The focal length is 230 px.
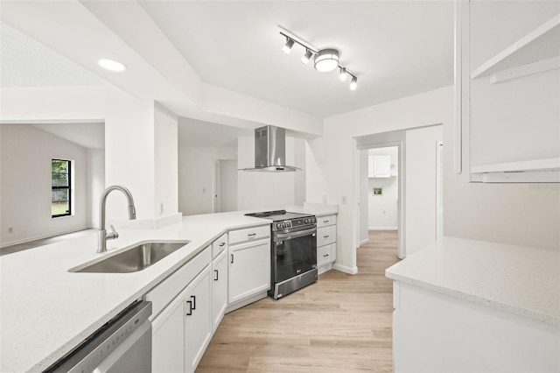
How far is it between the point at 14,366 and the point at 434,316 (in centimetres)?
137

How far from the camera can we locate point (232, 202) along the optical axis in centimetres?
741

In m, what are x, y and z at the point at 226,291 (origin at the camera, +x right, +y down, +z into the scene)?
(-0.51, 1.00, 2.18)

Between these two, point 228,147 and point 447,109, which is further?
point 228,147

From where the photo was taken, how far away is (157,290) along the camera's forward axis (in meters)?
1.06

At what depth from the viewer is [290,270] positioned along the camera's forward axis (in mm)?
2758

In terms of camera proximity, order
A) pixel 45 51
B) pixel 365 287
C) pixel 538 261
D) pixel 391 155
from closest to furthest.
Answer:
pixel 538 261
pixel 45 51
pixel 365 287
pixel 391 155

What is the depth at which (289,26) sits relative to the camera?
59.6 inches

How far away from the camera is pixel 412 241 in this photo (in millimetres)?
4004

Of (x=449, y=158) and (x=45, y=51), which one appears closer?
(x=45, y=51)

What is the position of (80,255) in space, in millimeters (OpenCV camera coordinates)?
(-1182, 408, 1361)

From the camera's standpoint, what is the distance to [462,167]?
2.88ft

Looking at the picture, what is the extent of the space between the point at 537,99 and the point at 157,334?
172 centimetres

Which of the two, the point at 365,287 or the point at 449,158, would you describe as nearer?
the point at 449,158

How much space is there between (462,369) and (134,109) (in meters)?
2.85

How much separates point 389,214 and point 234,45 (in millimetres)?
6309

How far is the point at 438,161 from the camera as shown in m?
3.94

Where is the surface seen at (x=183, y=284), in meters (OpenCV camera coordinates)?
(-0.57, 0.57, 1.35)

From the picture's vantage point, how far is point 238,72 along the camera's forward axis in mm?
2145

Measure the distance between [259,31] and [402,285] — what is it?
1748mm

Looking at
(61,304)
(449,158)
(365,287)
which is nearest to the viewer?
(61,304)

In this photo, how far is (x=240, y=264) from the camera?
2320 millimetres

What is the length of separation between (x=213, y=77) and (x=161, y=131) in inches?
29.1
